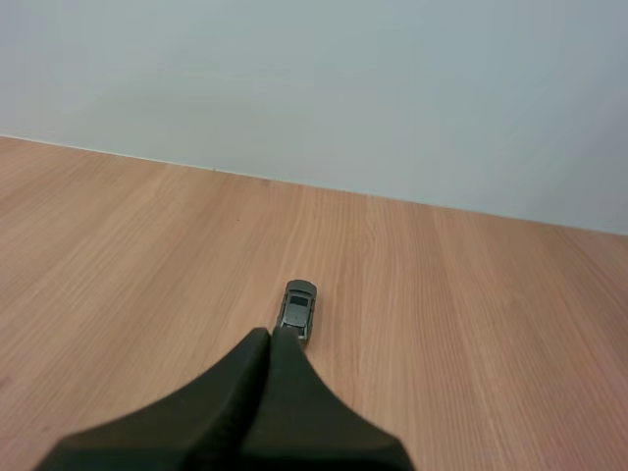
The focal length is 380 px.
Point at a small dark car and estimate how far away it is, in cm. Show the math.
Position in the image: (299, 296)
Endpoints: (282, 306), (312, 314)
Size in pixels = √((312 - 282)² + (314 - 306)²) = 31 px
Actual size ≈ 2.4 cm
Depth = focal length × actual size / size in pixels = 380 × 2.4 / 31 = 29.4 cm
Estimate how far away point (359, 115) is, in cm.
43.1
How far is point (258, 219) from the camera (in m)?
0.416
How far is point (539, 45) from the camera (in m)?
0.368
